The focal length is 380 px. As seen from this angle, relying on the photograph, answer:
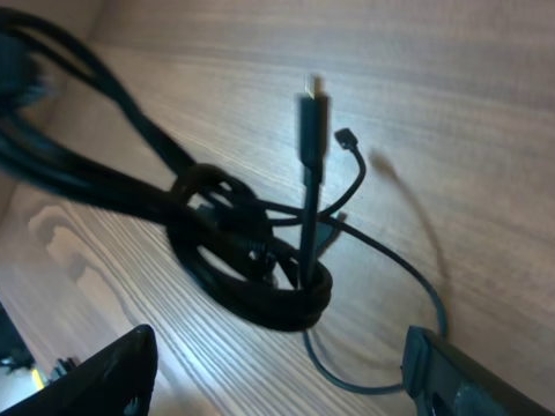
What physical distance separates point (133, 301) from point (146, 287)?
0.03 meters

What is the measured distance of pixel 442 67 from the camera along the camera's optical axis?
1.149 ft

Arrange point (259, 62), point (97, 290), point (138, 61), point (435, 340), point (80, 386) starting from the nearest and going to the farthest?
1. point (80, 386)
2. point (435, 340)
3. point (259, 62)
4. point (97, 290)
5. point (138, 61)

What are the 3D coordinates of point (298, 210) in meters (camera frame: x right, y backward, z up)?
(0.023, -0.396, -0.003)

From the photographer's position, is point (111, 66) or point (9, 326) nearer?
point (111, 66)

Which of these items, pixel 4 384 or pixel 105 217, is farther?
pixel 4 384

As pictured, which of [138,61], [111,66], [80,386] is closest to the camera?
[80,386]

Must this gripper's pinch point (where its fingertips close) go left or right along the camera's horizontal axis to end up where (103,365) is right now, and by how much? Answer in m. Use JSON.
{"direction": "left", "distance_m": 0.034}

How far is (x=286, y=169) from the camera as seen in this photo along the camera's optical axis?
0.42 m

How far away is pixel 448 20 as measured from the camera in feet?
1.17

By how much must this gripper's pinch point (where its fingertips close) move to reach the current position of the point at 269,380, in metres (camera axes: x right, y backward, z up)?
(-0.009, -0.276, -0.136)

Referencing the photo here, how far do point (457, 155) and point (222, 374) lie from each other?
12.65 inches

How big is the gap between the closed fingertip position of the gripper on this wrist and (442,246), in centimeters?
25.9

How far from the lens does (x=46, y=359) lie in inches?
22.75

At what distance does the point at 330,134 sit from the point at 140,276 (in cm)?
31.3

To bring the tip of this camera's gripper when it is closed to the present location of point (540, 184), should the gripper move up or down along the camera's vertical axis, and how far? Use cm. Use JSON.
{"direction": "up", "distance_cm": 5.3}

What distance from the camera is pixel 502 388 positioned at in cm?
6.2

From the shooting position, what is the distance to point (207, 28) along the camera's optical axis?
0.56m

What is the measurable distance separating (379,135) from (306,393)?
0.26 m

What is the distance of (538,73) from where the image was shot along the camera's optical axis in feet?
1.00

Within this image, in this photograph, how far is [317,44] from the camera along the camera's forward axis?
17.21 inches

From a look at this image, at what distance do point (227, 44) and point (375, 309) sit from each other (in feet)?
1.32

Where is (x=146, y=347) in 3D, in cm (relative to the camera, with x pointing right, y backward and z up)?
(-3.0, -8.7, -3.2)

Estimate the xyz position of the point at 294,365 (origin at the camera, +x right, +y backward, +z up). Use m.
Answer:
(0.016, -0.360, -0.152)

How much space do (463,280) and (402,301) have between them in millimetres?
52

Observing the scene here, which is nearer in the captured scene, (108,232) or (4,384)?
(108,232)

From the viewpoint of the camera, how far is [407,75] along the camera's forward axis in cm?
36.7
